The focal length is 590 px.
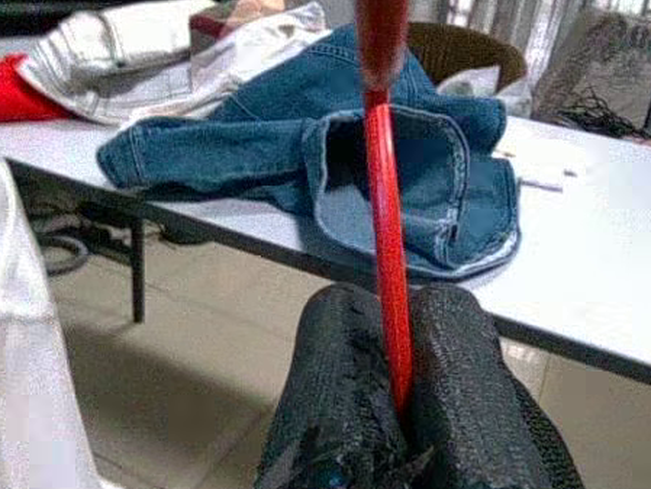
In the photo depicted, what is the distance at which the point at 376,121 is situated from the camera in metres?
0.074

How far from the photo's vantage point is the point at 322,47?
0.603 meters

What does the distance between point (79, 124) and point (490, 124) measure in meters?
0.455

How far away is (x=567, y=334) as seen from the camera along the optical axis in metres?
0.376

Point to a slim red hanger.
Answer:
(384, 208)

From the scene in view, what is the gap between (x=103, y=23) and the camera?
697 millimetres

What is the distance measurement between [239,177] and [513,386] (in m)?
0.459

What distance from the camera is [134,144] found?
48.5 centimetres

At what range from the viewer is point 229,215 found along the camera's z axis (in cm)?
49.0

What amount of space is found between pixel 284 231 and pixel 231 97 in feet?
0.658

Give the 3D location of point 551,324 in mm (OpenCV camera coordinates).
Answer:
(152, 54, 385)

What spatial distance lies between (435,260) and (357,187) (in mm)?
86

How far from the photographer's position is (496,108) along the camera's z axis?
2.049ft

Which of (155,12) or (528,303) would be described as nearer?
(528,303)

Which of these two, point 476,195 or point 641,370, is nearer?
point 641,370

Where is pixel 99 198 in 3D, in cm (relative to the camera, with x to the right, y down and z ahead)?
(-19.4, -4.0, 51.7)

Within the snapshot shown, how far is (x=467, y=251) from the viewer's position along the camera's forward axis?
449 mm

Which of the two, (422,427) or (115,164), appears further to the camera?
(115,164)
